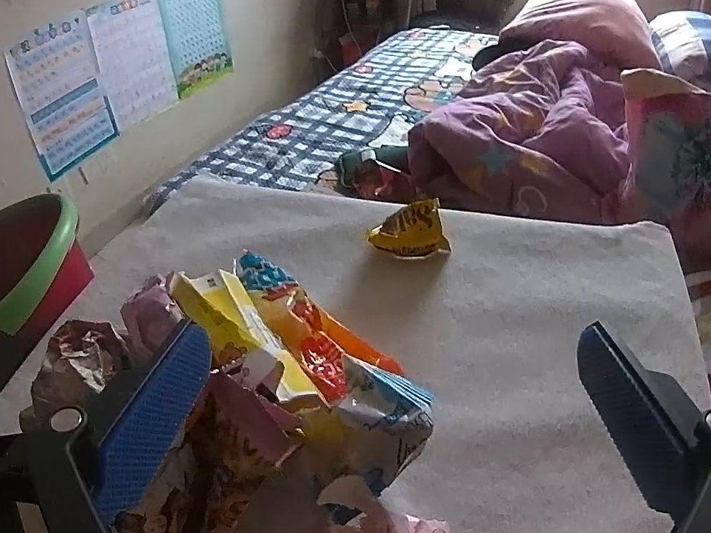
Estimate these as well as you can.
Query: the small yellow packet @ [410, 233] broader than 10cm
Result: No.
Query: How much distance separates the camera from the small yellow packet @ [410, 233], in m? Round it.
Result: The camera is 0.37m from the small yellow packet @ [410, 233].
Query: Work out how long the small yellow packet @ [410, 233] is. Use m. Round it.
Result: Roughly 0.06m at its longest.
